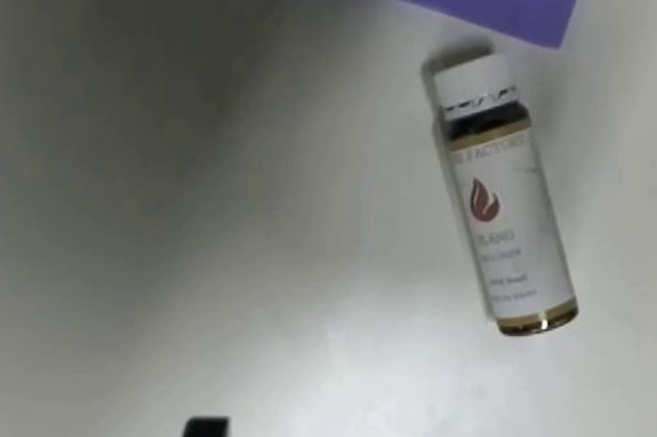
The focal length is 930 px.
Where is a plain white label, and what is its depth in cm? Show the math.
Position in the image: (522, 262)
Endpoints: (489, 142), (536, 315)
Span in pixels = sqrt((536 - 489)^2 + (315 - 142)^2) = 179 px
Actual span ≈ 5.0 cm
Depth = focal length * actual span / span in pixels = 930 * 5.0 / 179 = 26.0 cm
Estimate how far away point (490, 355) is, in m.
0.290
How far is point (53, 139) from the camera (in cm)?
26.8
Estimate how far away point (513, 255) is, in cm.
26.1
